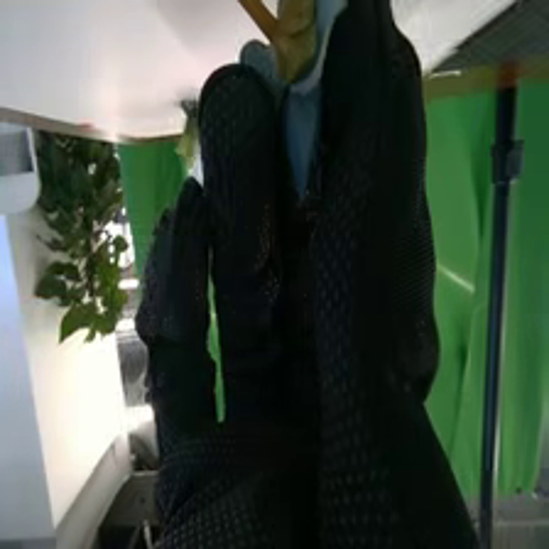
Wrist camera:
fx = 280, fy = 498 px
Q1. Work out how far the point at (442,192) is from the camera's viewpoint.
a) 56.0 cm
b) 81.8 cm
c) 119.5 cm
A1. c) 119.5 cm

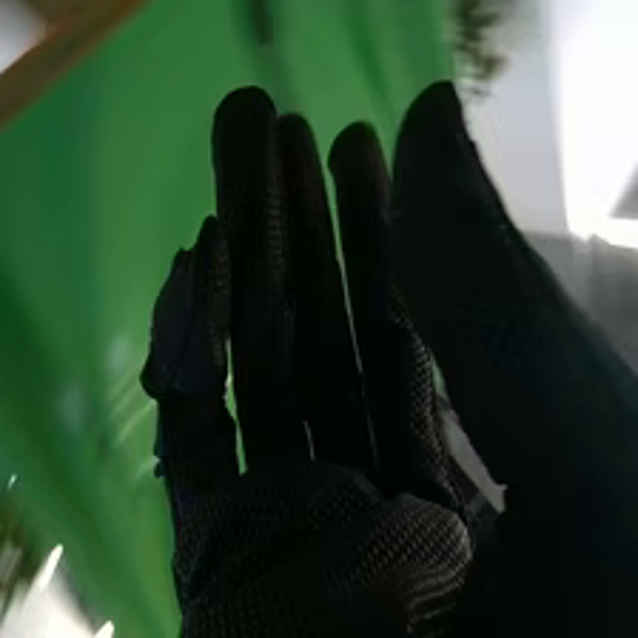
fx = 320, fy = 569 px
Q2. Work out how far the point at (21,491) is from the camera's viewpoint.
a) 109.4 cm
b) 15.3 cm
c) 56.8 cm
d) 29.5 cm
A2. a) 109.4 cm

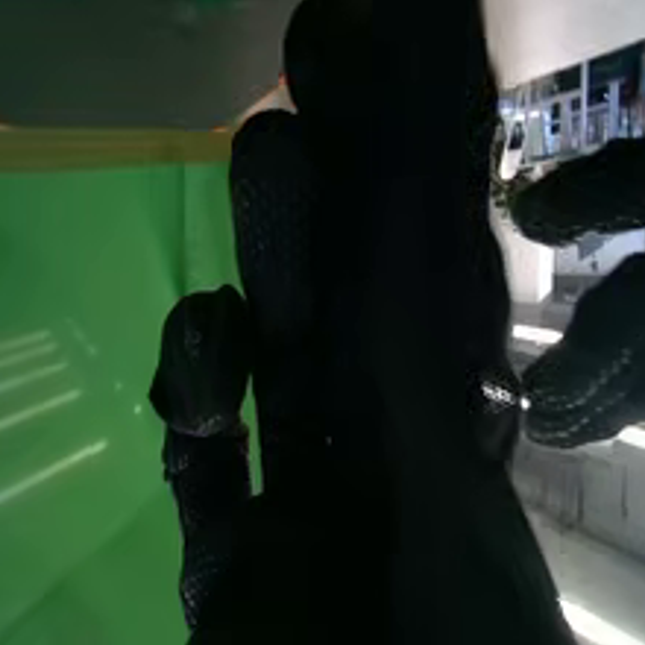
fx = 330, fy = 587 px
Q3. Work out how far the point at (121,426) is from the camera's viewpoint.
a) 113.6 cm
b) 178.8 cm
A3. a) 113.6 cm

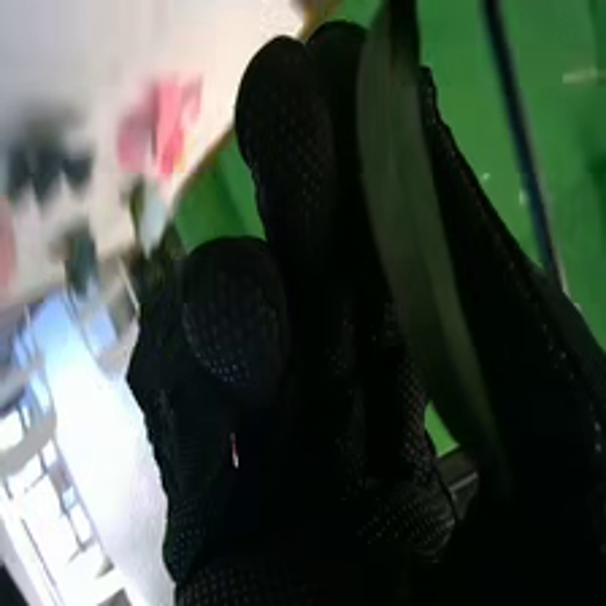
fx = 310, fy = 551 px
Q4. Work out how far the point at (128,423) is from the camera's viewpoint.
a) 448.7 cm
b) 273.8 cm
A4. b) 273.8 cm

